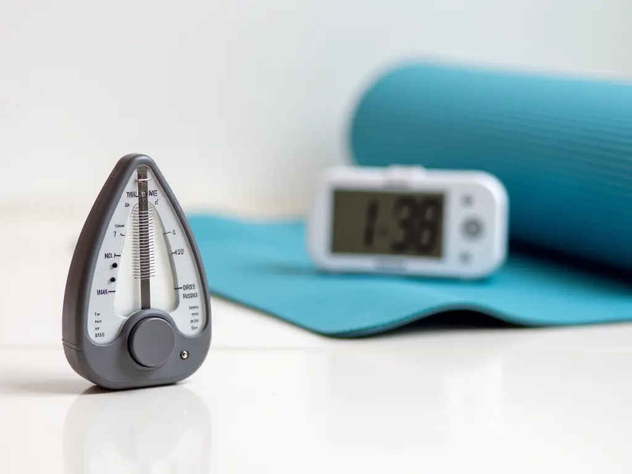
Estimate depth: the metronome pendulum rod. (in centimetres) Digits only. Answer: 68.9
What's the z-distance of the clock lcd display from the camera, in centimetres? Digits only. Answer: 104.0
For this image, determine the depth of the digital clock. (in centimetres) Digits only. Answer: 103.5
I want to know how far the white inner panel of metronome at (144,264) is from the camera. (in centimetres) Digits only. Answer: 69.1
